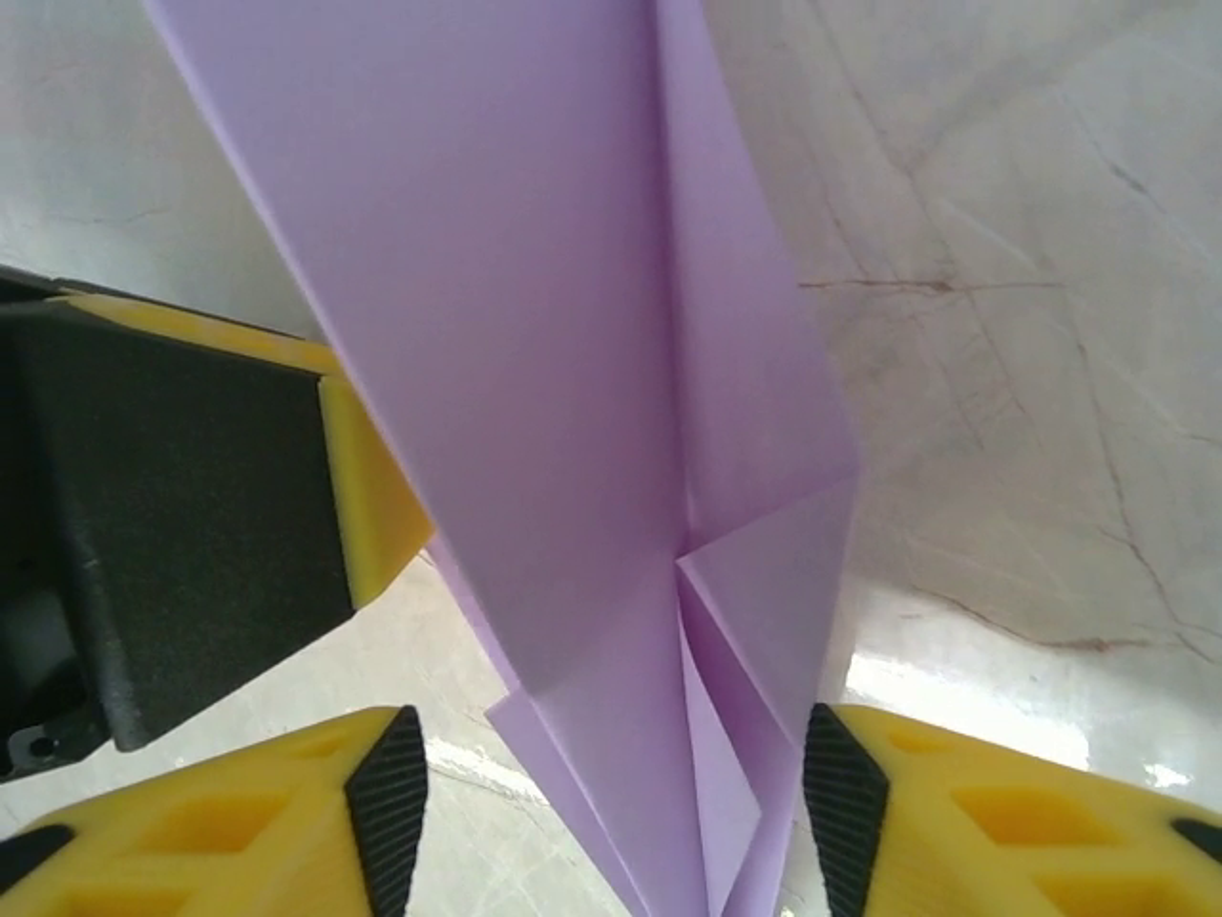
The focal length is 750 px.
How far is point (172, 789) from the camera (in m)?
0.070
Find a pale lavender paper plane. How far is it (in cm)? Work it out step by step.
Location: (631, 472)
Opposite edges: (411, 480), (796, 297)
Size in pixels = sqrt((796 - 411)^2 + (480 - 297)^2) = 426 px
True size ≈ 6.4 cm
Distance = focal length * true size / size in pixels = 750 * 6.4 / 426 = 11.3 cm
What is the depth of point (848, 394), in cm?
11.1
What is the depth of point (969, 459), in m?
0.106
